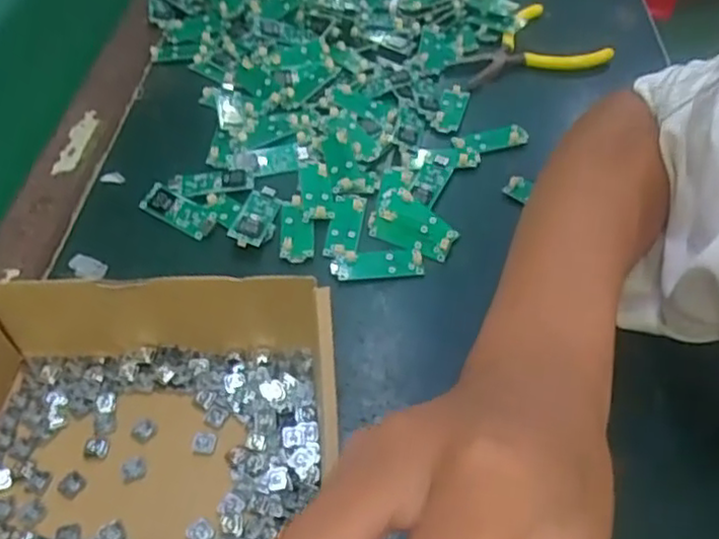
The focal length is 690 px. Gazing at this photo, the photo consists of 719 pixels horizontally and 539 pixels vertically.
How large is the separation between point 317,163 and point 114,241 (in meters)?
0.132

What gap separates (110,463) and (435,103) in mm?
315

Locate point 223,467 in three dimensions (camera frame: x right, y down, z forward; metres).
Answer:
(-0.060, 0.088, 0.310)

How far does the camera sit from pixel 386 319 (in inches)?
14.68

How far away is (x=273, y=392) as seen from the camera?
0.329 metres

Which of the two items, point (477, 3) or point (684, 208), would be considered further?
point (477, 3)

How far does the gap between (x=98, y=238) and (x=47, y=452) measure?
0.133 meters

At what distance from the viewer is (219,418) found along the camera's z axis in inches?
12.83

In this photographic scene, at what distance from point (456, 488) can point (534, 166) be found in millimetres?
335

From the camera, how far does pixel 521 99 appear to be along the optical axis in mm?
498

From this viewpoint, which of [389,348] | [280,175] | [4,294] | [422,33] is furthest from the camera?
[422,33]

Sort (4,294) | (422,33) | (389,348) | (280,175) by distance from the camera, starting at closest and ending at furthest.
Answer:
(4,294)
(389,348)
(280,175)
(422,33)

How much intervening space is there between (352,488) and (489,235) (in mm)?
265

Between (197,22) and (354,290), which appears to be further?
(197,22)

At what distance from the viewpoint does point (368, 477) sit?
0.171 metres

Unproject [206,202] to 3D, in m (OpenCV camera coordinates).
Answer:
(-0.093, -0.041, 0.424)

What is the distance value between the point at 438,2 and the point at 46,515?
1.508ft

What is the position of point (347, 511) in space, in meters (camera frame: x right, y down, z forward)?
(-0.003, 0.058, 0.166)

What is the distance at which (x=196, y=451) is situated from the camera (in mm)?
316

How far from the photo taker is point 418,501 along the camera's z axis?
169mm

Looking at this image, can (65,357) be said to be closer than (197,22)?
Yes

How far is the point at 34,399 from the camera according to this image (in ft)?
1.092

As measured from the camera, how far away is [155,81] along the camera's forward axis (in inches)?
20.18
